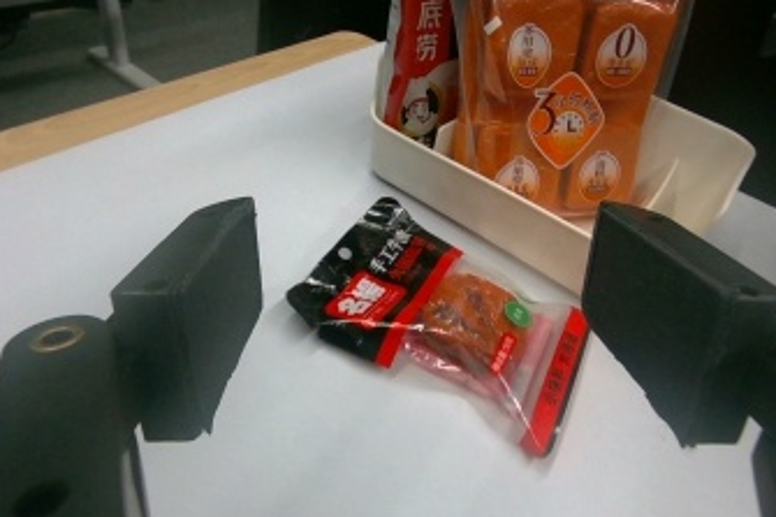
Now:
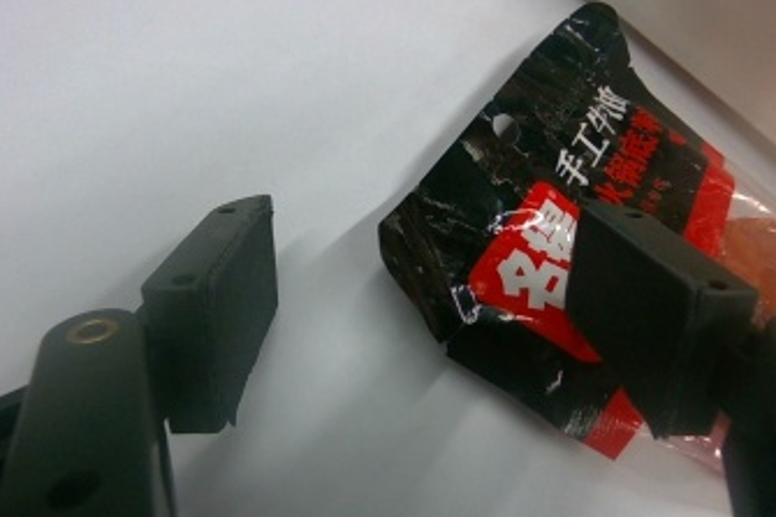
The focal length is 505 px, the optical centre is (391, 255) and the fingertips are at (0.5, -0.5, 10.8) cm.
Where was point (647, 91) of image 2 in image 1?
[422, 228]
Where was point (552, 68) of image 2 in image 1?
[369, 226]
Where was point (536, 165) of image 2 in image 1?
[359, 265]
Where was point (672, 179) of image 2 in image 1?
[425, 264]
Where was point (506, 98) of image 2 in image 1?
[346, 241]
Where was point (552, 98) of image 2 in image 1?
[370, 238]
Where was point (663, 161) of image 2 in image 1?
[422, 257]
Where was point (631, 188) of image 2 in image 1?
[405, 270]
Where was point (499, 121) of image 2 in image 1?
[342, 250]
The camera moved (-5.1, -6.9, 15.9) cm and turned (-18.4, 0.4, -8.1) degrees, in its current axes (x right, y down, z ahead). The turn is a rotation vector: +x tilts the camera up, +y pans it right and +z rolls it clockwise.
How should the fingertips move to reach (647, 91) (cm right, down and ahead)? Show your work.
Same point in image 1: (422, 228)
Lens distortion: small
Without the rotation = (422, 228) rotated by (18.4, -0.4, 8.1) degrees = (436, 62)
Disparity in x = 436 - 647 = -211 px
Pixels from centre = 436 - 391 = 45 px
Depth = (focal length * move right - pixels from centre * move ahead) / disparity = (505 * (-5.1) - 45 * 15.9) / (-211) = (-2575.5 - 715.5) / (-211) = -3291 / (-211) = 15.6 cm
Right of the camera = (x - centre x) * depth / focal length = (647 - 391) * 15.6 / 505 = 7.9 cm
Down from the camera = (y - centre y) * depth / focal length = (91 - 255) * 15.6 / 505 = -5.1 cm
From the fingertips = (right, down, depth) - fingertips = (7.9, -5.1, 15.6) - (0.5, -0.5, 10.8) = (7.4, -4.6, 4.8) cm
If I closed now, would that point be between the fingertips? no
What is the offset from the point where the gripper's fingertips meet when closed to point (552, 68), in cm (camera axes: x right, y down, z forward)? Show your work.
Same point in image 1: (369, 226)
Lens distortion: small
Without the rotation = (369, 226) rotated by (18.4, -0.4, 8.1) degrees = (380, 51)
Disparity in x = 380 - 552 = -172 px
Pixels from centre = 380 - 391 = -11 px
Depth = (focal length * move right - pixels from centre * move ahead) / disparity = (505 * (-5.1) - (-11) * 15.9) / (-172) = (-2575.5 - (-174.9)) / (-172) = -2400.6 / (-172) = 14.0 cm
Right of the camera = (x - centre x) * depth / focal length = (552 - 391) * 14.0 / 505 = 4.5 cm
Down from the camera = (y - centre y) * depth / focal length = (68 - 255) * 14.0 / 505 = -5.2 cm
From the fingertips = (right, down, depth) - fingertips = (4.5, -5.2, 14.0) - (0.5, -0.5, 10.8) = (4.0, -4.7, 3.2) cm
If I closed now, would that point be between the fingertips? no
